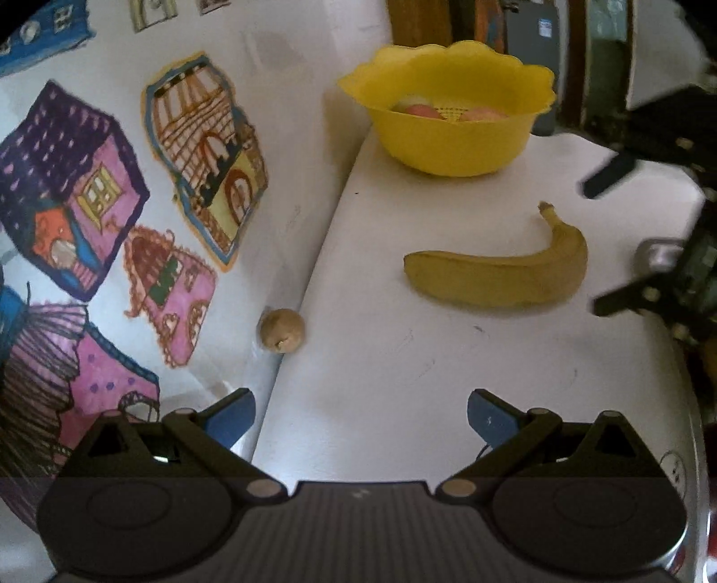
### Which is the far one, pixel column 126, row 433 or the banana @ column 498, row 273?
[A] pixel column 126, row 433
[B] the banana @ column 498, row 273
B

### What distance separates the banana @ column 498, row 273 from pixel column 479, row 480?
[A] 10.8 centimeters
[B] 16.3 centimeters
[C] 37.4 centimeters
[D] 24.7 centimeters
B

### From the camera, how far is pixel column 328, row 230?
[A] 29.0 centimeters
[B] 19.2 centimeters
A

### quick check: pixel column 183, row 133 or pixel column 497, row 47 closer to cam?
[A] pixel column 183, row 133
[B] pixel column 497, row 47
A

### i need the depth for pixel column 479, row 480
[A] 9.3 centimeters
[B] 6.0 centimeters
B

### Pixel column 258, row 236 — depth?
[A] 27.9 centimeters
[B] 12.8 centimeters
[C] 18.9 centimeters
C

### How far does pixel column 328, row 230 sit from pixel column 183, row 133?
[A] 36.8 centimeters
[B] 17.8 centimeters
B

